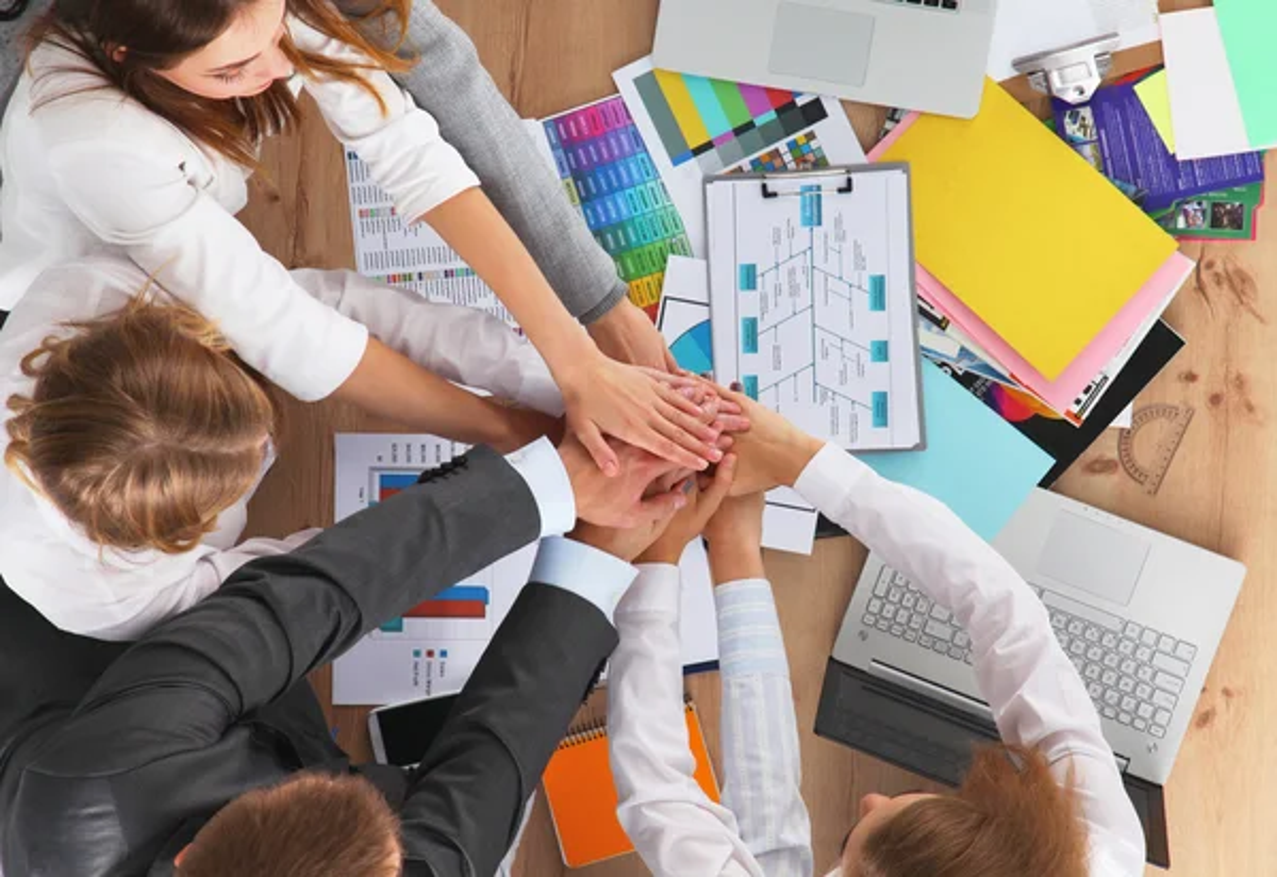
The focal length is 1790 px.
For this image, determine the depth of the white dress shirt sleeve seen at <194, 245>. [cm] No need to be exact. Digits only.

162

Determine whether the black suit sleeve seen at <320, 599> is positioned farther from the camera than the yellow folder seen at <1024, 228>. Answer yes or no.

no

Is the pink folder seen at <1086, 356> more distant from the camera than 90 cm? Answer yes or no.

yes

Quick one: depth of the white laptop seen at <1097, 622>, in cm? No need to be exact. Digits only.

185

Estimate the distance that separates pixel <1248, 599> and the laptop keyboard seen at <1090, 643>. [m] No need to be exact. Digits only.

0.18

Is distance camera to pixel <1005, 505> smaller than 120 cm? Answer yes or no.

no

